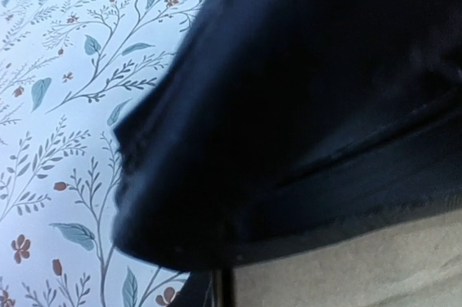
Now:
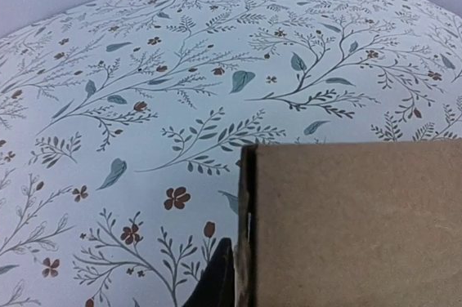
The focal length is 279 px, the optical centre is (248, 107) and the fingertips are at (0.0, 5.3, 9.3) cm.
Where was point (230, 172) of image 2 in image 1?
[52, 200]
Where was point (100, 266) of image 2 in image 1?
out of view
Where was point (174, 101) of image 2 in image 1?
out of view
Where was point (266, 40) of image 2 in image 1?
[58, 33]
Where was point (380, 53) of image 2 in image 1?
out of view
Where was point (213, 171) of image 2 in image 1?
[38, 205]
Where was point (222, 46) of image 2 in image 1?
[19, 59]
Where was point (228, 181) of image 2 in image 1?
[53, 211]
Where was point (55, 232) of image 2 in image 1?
out of view
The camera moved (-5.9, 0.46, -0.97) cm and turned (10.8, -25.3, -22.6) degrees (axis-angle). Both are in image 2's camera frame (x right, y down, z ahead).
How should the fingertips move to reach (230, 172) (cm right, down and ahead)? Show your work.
Match in image 1: (52, 200)
Lens distortion: too large to triangulate
Depth by eye ≈ 17.4 cm
Right of the camera ≈ -1.2 cm
Down from the camera ≈ 4.2 cm
Offset = (right, down, depth) - fingertips = (-1.2, 4.2, 17.4) - (0.0, 5.3, 9.3) = (-1.2, -1.1, 8.1) cm
Between the fingers? no
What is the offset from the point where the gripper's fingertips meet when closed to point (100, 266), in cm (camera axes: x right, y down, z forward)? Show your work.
Match in image 1: out of view, so can't triangulate
Depth by eye ≈ 12.4 cm
Right of the camera ≈ -8.3 cm
Down from the camera ≈ 9.0 cm
Offset = (right, down, depth) - fingertips = (-8.3, 9.0, 12.4) - (0.0, 5.3, 9.3) = (-8.3, 3.7, 3.1) cm
Between the fingers? no
